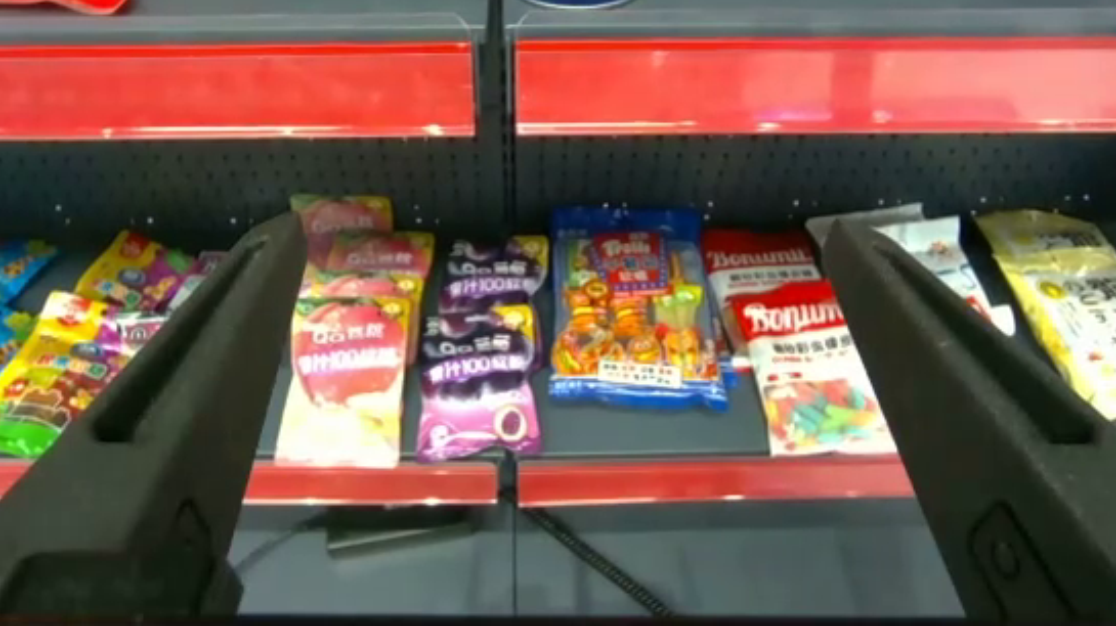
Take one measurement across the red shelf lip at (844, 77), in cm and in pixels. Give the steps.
True span ≈ 4.0 cm
Edges: (844, 37), (845, 131)
Span in the image = √((845 − 844)² + (131 − 37)²) = 94 px
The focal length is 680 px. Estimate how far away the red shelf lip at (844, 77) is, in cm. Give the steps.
Depth = focal length × true span ÷ span in the image = 680 × 4.0 ÷ 94 = 28.9 cm
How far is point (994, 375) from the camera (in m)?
0.089
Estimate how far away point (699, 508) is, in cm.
95.4
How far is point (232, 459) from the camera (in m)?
0.094
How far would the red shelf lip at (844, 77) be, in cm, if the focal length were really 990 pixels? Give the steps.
Depth = focal length × true span ÷ span in the image = 990 × 4.0 ÷ 94 = 42.1 cm
